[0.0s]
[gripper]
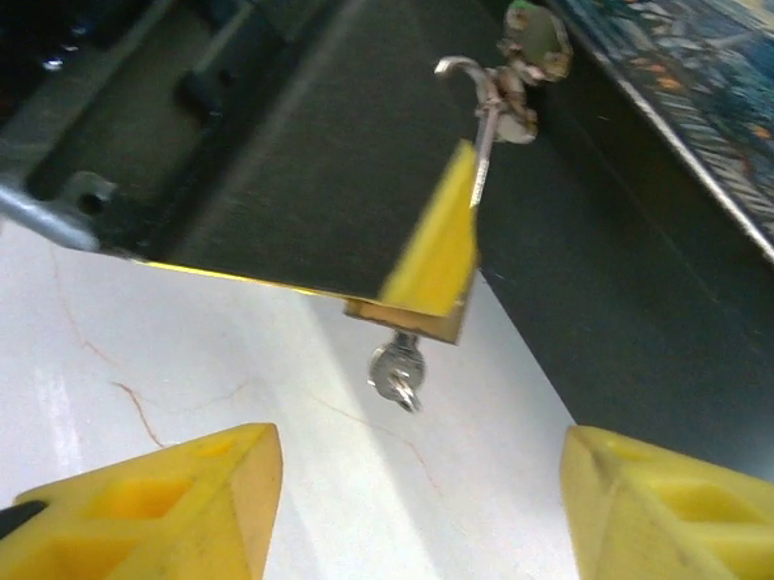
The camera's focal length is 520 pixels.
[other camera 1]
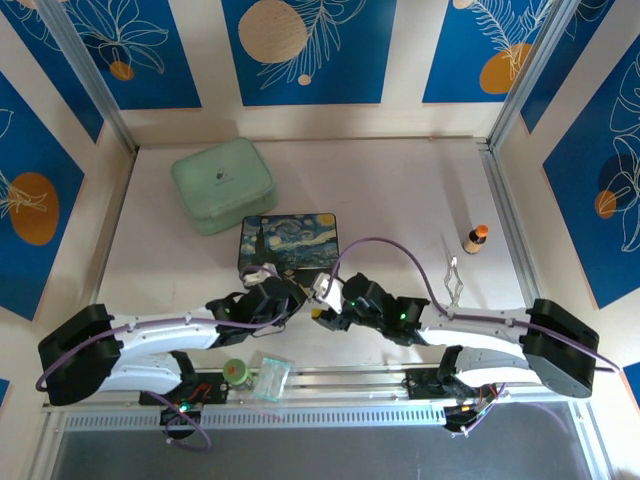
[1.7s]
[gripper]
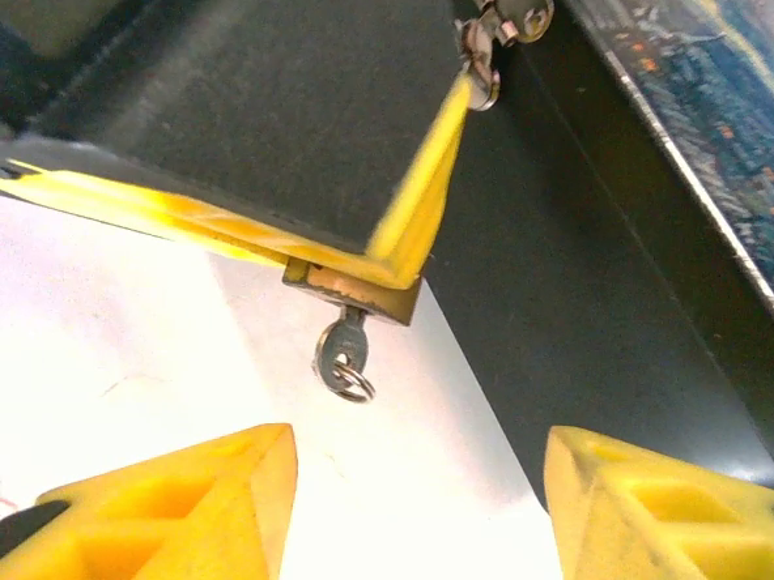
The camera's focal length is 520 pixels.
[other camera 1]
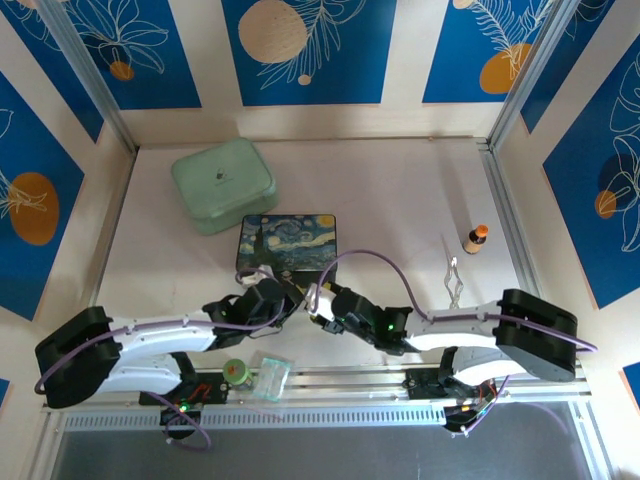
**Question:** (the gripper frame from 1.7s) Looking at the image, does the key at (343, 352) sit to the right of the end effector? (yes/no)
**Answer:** no

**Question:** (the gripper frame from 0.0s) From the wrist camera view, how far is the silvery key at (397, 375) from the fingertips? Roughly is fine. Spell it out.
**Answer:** three centimetres

